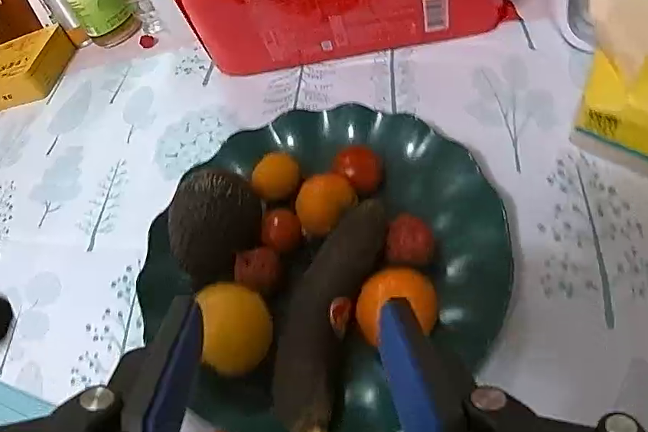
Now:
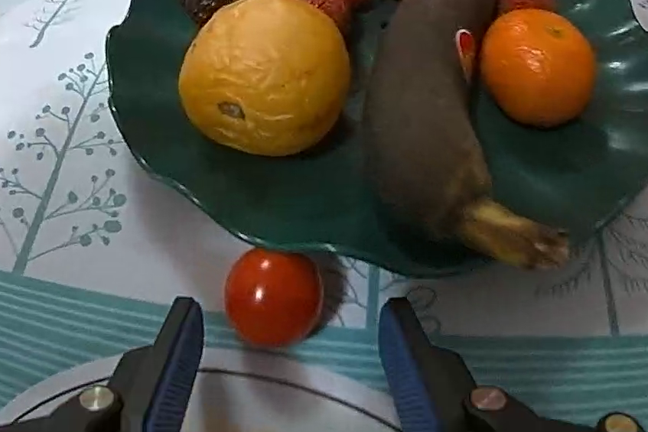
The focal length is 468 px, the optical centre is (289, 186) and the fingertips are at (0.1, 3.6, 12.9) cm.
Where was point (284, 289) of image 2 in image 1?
out of view
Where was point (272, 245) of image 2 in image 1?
[228, 431]
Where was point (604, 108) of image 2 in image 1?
[450, 330]
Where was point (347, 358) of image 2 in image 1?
out of view
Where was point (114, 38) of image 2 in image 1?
[140, 280]
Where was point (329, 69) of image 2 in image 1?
[252, 341]
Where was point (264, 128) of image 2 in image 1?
[222, 366]
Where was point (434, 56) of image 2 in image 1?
[311, 331]
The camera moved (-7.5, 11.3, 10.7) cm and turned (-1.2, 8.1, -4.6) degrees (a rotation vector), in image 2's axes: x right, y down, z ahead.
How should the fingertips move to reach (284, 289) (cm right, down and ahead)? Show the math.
In image 1: out of view, so can't triangulate
Depth ≈ 11.7 cm
Right of the camera = (x - centre x) × depth / focal length = (284 - 289) × 11.7 / 468 = -0.1 cm
Down from the camera = (y - centre y) × depth / focal length = (289 - 186) × 11.7 / 468 = 2.6 cm
Offset = (right, down, depth) - fingertips = (-0.1, 2.6, 11.7) - (0.1, 3.6, 12.9) = (-0.2, -1.0, -1.2) cm
Would closing now pinch that exact spot? maybe
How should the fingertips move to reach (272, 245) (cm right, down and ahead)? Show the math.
In image 1: (228, 431)
Lens distortion: too large to triangulate
Depth ≈ 12.0 cm
Right of the camera = (x - centre x) × depth / focal length = (272 - 289) × 12.0 / 468 = -0.4 cm
Down from the camera = (y - centre y) × depth / focal length = (245 - 186) × 12.0 / 468 = 1.5 cm
Offset = (right, down, depth) - fingertips = (-0.4, 1.5, 12.0) - (0.1, 3.6, 12.9) = (-0.5, -2.1, -0.9) cm
Would closing now pinch that exact spot? no
